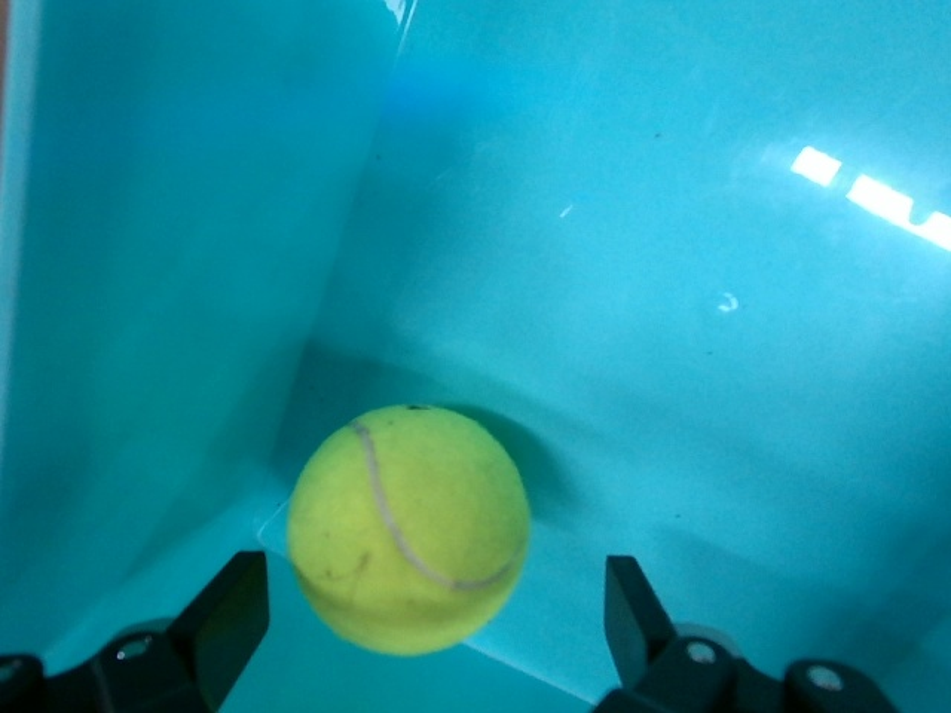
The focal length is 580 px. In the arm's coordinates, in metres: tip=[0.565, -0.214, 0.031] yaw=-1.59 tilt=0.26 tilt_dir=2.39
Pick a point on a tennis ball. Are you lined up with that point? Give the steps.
Tennis ball: at (407, 520)
Going straight down, the gripper lands at: (441, 568)
Gap right in the picture ~ -0.004 m
Gap up in the picture ~ 0.027 m
Picture right, in the arm's axes = (cos(yaw), sin(yaw)) = (cos(-1.59), sin(-1.59)) = (-0.019, -1.000)
Picture up, in the arm's axes = (-sin(yaw), cos(yaw)) = (1.000, -0.019)
Move = gap right * picture right + gap up * picture up = -0.004 * (-0.019, -1.000) + 0.027 * (1.000, -0.019) = (0.027, 0.003) m
Goal = tip + move = (0.565, -0.214) + (0.027, 0.003) = (0.592, -0.211) m
Length of the move = sqrt(0.027**2 + 0.003**2) = 0.027 m
Lined up (within 0.02 m)? 0.027 >= 0.02, so no
